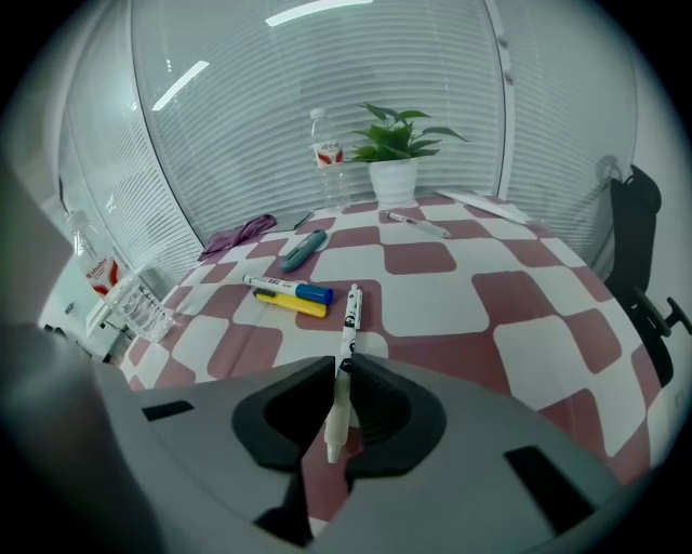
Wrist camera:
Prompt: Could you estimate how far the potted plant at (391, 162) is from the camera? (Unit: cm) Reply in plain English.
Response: The potted plant at (391, 162) sits 25.5 centimetres from the camera.

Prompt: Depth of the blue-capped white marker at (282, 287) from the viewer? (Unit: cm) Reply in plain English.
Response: The camera is separated from the blue-capped white marker at (282, 287) by 17.9 centimetres.

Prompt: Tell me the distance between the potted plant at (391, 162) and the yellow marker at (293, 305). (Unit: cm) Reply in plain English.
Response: A straight line from the potted plant at (391, 162) to the yellow marker at (293, 305) would be 28.7 centimetres long.

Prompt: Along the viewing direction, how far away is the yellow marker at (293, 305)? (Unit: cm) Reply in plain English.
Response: Along the camera's viewing axis, the yellow marker at (293, 305) is 16.5 centimetres out.

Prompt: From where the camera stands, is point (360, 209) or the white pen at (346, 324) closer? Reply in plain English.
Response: For point (360, 209) versus the white pen at (346, 324), closer to the camera is the white pen at (346, 324).

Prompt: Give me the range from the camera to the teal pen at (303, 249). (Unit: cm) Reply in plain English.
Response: The teal pen at (303, 249) appears at a camera distance of 24.1 centimetres.

